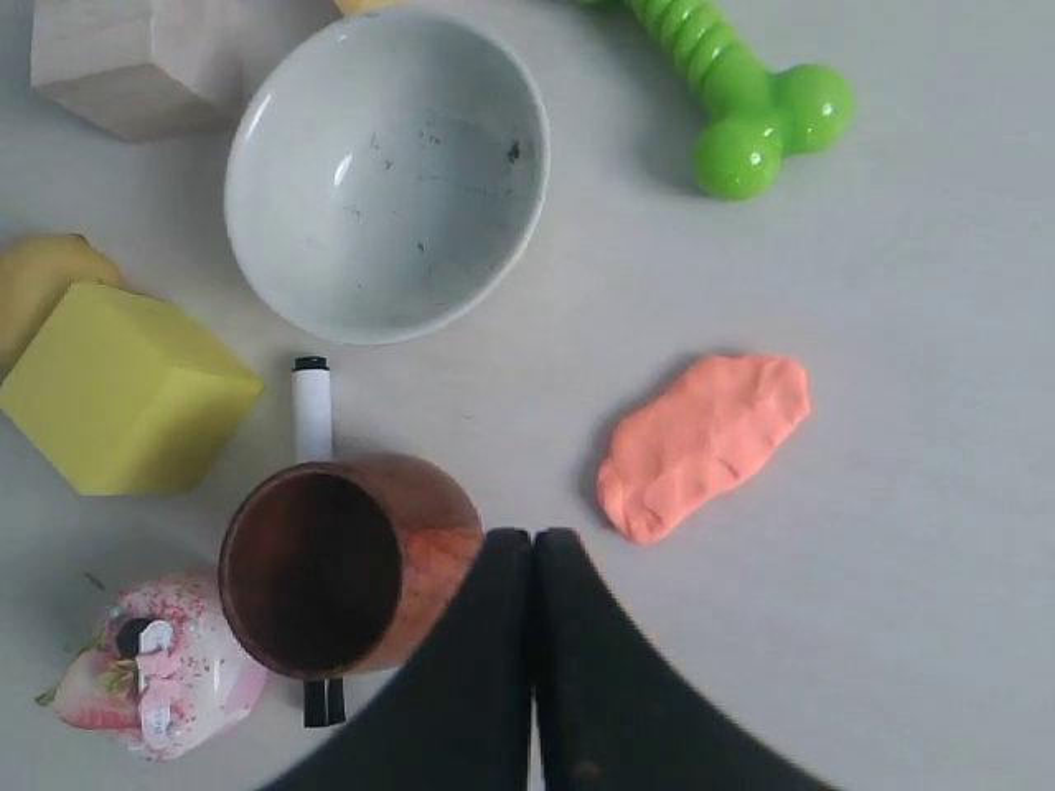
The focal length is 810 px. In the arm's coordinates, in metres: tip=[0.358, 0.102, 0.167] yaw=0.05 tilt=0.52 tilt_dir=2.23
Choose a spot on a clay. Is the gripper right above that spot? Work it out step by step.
Clay: pixel (694, 444)
Where the gripper would land: (674, 489)
Error right in the picture ≈ 0.007 m
Error up in the picture ≈ 0.017 m
Picture right, in the arm's axes = (cos(yaw), sin(yaw)) = (cos(0.05), sin(0.05)) = (0.999, 0.050)
Picture up, in the arm's axes = (-sin(yaw), cos(yaw)) = (-0.050, 0.999)
Move = error right × picture right + error up × picture up = 0.007 × (0.999, 0.050) + 0.017 × (-0.050, 0.999) = (0.006, 0.017) m
Target = tip + move = (0.358, 0.102) + (0.006, 0.017) = (0.364, 0.119) m
Length of the move = √(0.006² + 0.017²) = 0.018 m
Lined up (within 0.02 m)? 0.018 < 0.02, so yes
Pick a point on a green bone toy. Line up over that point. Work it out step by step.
Green bone toy: pixel (767, 116)
Where the gripper would land: (674, 489)
Error right in the picture ≈ 0.031 m
Error up in the picture ≈ 0.132 m
Picture right, in the arm's axes = (cos(yaw), sin(yaw)) = (cos(0.05), sin(0.05)) = (0.999, 0.050)
Picture up, in the arm's axes = (-sin(yaw), cos(yaw)) = (-0.050, 0.999)
Move = error right × picture right + error up × picture up = 0.031 × (0.999, 0.050) + 0.132 × (-0.050, 0.999) = (0.024, 0.133) m
Target = tip + move = (0.358, 0.102) + (0.024, 0.133) = (0.382, 0.235) m
Length of the move = √(0.024² + 0.133²) = 0.135 m
Lined up before moving (within 0.02 m)? 0.135 ≥ 0.02, so no
